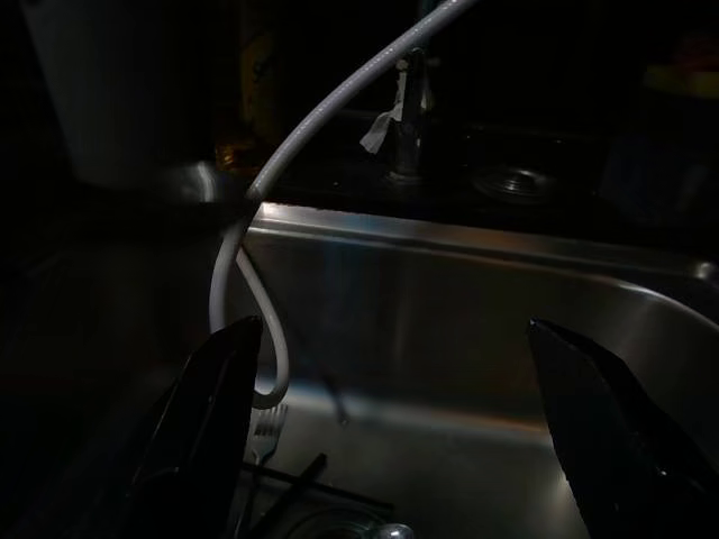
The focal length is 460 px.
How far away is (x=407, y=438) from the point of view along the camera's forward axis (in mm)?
402

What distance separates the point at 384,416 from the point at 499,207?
0.690 feet

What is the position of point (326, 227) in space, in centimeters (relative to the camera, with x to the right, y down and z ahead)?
(-2.6, -2.6, 34.9)

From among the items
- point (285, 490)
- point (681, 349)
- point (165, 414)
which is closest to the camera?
point (165, 414)

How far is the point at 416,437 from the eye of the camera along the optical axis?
403 millimetres

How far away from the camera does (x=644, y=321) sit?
12.77 inches

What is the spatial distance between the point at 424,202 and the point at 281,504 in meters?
0.266

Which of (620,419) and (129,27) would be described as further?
(129,27)

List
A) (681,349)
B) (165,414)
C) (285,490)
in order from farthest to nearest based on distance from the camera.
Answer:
(285,490)
(681,349)
(165,414)

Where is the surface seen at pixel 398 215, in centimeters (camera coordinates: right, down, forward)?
(3.0, -3.6, 36.1)

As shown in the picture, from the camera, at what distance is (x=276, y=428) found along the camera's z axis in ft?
1.332

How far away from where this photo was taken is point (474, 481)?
0.374 metres

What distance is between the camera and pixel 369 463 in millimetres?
385

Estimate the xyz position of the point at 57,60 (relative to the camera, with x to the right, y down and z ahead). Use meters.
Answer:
(-0.208, -0.138, 0.314)

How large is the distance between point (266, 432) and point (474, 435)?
0.602ft

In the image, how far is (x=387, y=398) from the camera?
1.362ft

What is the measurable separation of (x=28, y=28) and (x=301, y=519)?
1.312ft

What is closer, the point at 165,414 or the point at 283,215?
the point at 165,414

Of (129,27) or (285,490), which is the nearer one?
(129,27)

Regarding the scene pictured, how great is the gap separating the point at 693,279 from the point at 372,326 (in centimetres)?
23.8

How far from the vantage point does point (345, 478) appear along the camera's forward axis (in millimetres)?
374

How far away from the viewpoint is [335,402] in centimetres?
42.0

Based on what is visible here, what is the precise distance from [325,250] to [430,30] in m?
0.172
